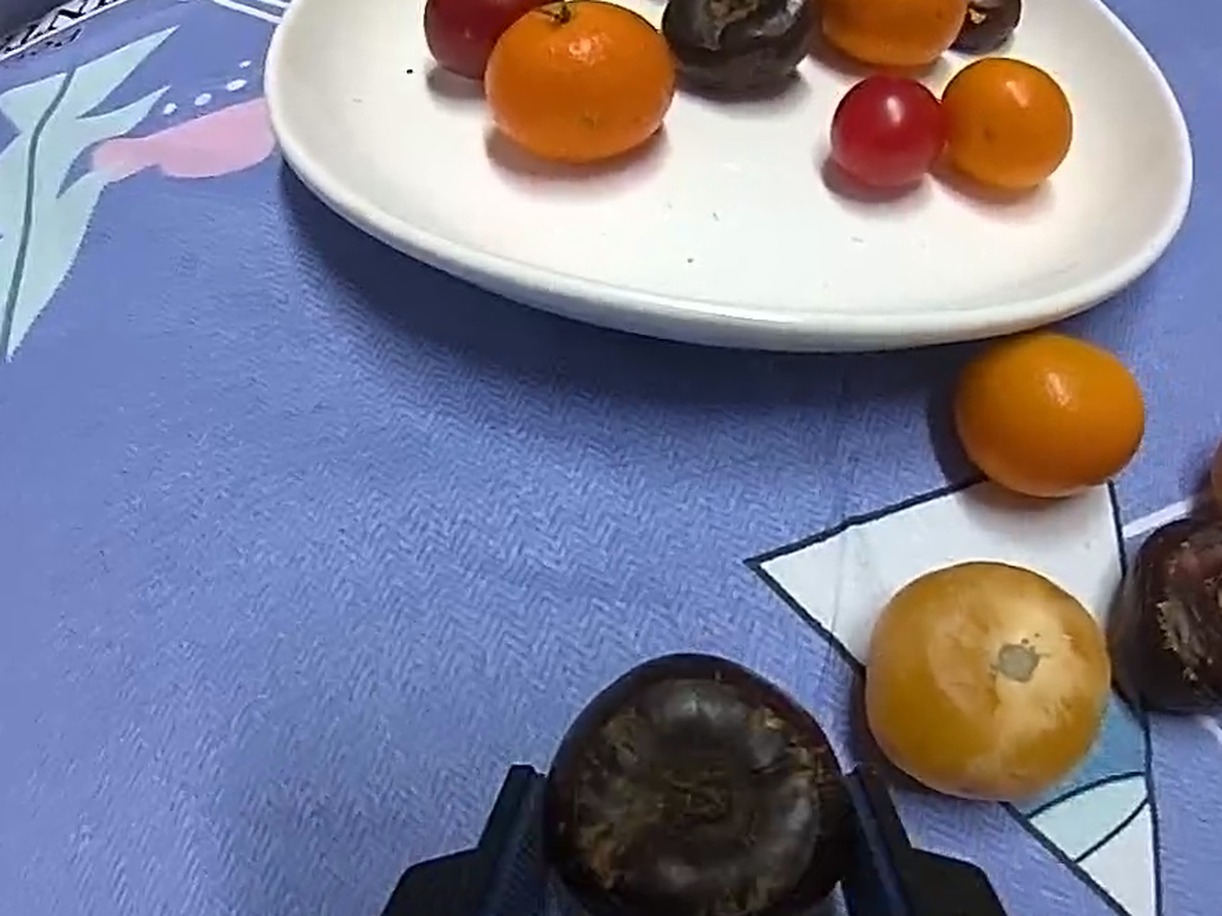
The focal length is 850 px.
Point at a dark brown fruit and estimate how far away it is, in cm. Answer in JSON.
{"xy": [699, 793], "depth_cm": 10.6}
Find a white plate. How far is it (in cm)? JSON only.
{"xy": [731, 253], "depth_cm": 18.3}
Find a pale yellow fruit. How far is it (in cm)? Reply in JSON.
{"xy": [987, 678], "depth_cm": 12.5}
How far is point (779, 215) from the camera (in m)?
0.19
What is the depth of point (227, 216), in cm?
19.2
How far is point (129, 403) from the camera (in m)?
0.17
